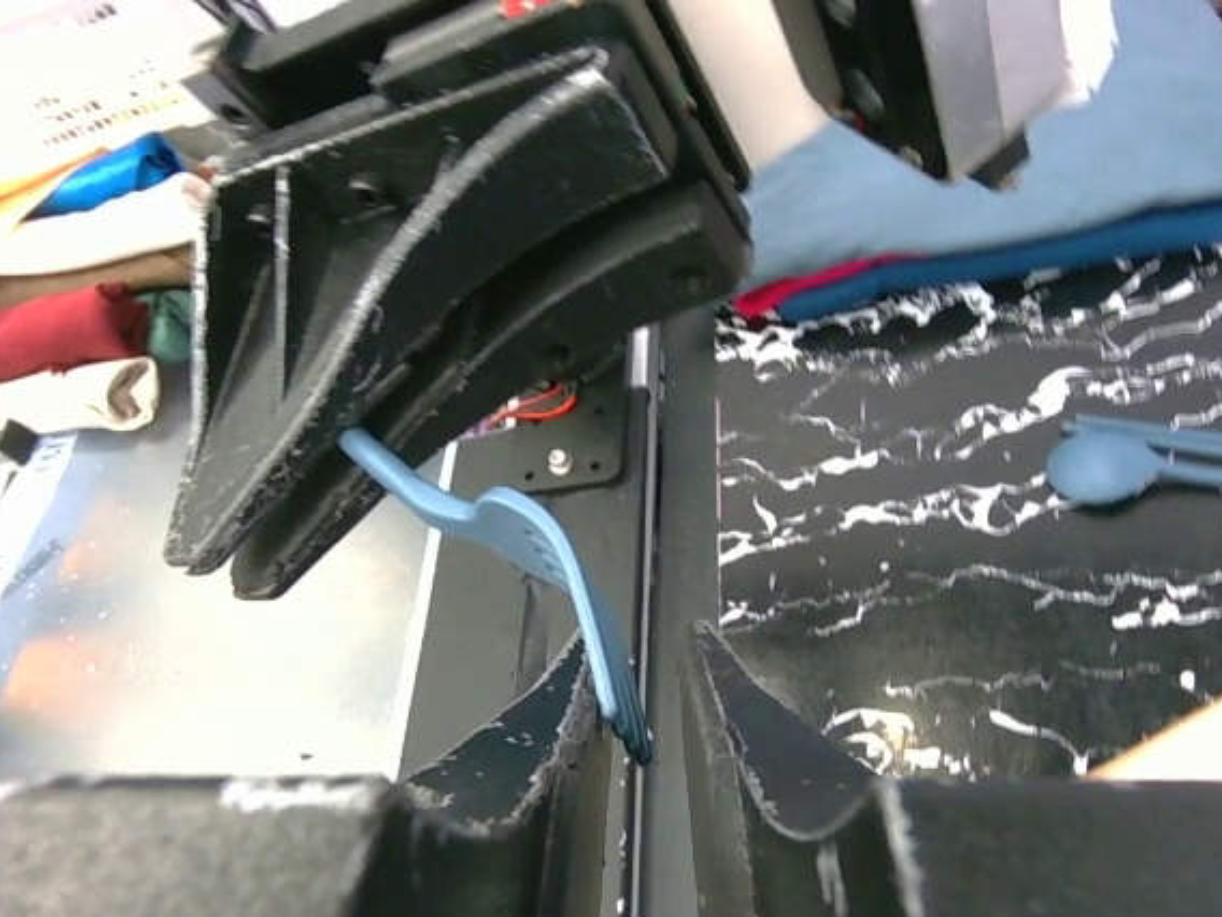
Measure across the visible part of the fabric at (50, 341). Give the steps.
True span ≈ 5.2 cm
Opposite edges: (42, 297), (56, 368)
Span in the image = sqrt((56 - 42)^2 + (368 - 297)^2) = 72 px
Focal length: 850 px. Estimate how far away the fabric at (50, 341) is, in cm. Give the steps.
Distance from the camera = focal length * true span / span in the image = 850 * 5.2 / 72 = 61.4 cm
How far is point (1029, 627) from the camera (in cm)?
37.3
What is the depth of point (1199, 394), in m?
0.407
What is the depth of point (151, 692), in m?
0.492
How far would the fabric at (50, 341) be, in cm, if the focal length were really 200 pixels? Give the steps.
Distance from the camera = focal length * true span / span in the image = 200 * 5.2 / 72 = 14.4 cm
